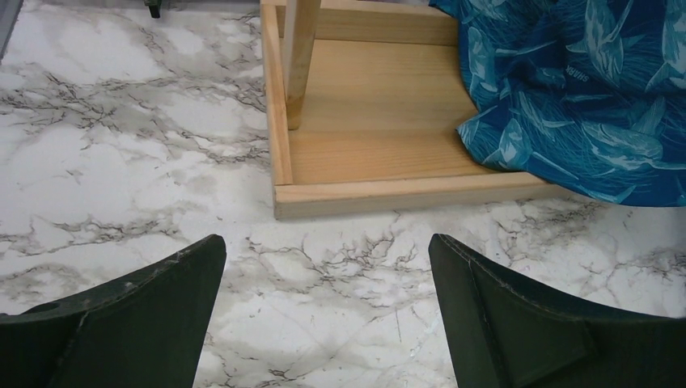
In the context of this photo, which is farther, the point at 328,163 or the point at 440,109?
the point at 440,109

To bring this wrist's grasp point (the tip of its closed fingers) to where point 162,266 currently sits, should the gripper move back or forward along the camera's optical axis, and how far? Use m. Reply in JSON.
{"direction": "back", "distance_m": 0.046}

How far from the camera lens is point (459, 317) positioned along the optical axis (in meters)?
0.11

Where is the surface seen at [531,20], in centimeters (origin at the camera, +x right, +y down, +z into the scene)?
(21.2, -20.3, 39.4)

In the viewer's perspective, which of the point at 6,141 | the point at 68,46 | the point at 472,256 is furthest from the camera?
the point at 68,46

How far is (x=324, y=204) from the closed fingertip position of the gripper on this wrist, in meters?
0.17

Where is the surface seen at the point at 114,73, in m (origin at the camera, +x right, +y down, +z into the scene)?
(-0.242, -0.130, 0.359)

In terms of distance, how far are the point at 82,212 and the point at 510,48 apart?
49.0 centimetres

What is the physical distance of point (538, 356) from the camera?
69mm

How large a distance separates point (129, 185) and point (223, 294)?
137 mm

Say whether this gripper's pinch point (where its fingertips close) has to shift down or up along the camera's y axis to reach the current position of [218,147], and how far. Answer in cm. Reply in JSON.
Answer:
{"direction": "up", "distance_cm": 7.1}

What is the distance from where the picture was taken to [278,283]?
12.82 inches

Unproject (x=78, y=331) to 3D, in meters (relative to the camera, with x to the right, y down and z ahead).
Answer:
(-0.050, 0.025, 0.065)

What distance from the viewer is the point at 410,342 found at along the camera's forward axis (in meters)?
0.33

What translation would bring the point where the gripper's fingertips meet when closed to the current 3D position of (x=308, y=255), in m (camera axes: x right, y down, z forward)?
(-0.030, 0.037, 0.191)

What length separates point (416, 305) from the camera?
346mm

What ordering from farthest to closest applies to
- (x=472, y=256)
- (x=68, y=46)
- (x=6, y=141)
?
1. (x=68, y=46)
2. (x=6, y=141)
3. (x=472, y=256)

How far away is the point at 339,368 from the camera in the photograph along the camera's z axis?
313 millimetres

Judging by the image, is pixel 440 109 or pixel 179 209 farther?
pixel 440 109

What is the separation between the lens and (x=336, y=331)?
1.058ft

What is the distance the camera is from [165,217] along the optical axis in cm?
32.4

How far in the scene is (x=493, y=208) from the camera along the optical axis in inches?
15.85

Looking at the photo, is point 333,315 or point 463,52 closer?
point 333,315

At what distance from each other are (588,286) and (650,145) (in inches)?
6.54

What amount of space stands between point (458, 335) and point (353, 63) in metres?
0.37

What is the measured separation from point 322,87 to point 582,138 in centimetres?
29.3

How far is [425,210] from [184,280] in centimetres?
30.8
